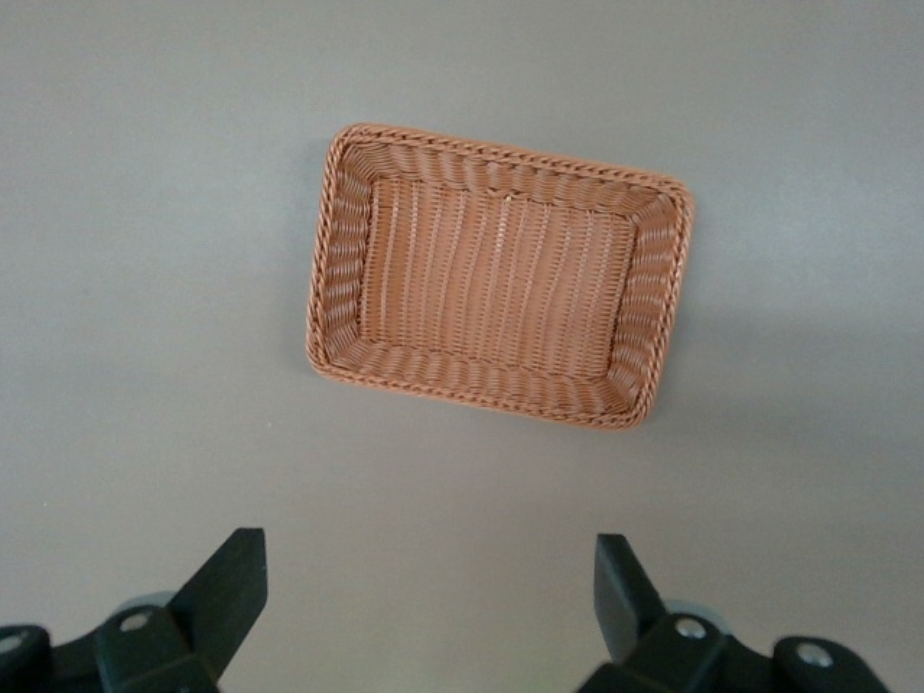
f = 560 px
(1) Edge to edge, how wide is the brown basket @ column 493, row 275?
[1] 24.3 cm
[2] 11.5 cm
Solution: [1] 24.3 cm
